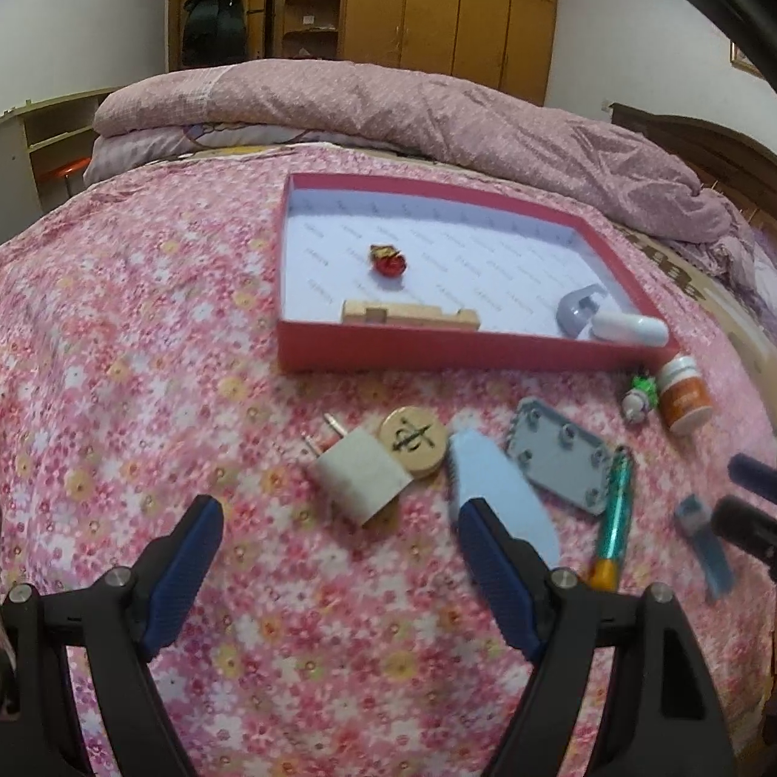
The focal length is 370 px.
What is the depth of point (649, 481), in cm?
15.9
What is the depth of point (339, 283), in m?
0.215
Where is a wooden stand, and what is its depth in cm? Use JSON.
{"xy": [410, 313], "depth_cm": 19.0}
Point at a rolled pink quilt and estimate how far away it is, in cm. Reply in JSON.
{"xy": [415, 116], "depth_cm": 55.1}
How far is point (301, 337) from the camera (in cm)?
15.7
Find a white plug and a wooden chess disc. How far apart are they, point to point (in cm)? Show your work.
White plug: at (363, 480), depth ≈ 12.8 cm
Wooden chess disc: at (413, 440), depth ≈ 15.1 cm
Difference in the image plane ≈ 2.5 cm
Depth difference = 15.1 − 12.8 = 2.3 cm
Straight-line distance = √(difference in the image plane² + depth difference²) = √(2.5² + 2.3²) = 3.4 cm
